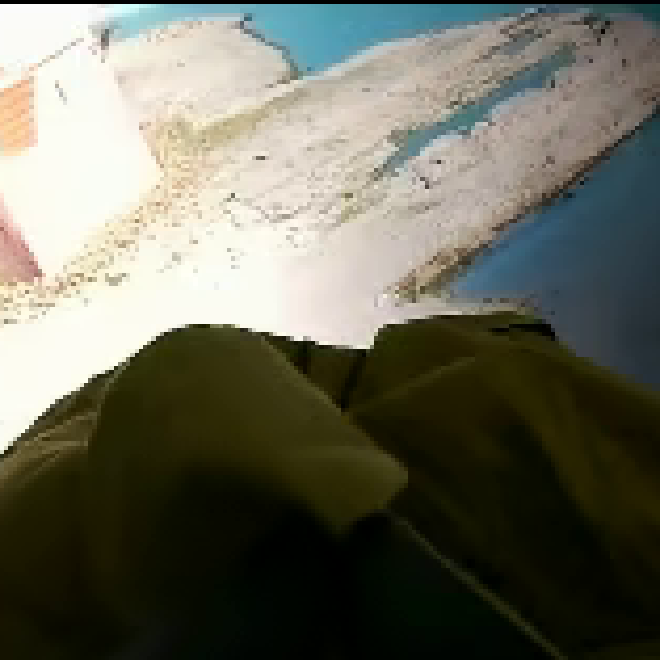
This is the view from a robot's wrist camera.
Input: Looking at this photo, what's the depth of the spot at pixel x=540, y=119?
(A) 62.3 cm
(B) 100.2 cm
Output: A
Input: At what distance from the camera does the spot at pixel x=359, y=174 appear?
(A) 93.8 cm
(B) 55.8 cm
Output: B
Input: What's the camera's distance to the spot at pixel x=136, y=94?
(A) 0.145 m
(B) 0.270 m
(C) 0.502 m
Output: C
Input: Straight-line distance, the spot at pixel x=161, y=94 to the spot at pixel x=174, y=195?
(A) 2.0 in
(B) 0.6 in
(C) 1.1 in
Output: A
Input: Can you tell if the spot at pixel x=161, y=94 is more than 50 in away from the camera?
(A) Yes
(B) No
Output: B
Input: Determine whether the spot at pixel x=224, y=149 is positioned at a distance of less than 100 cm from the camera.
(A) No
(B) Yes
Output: B
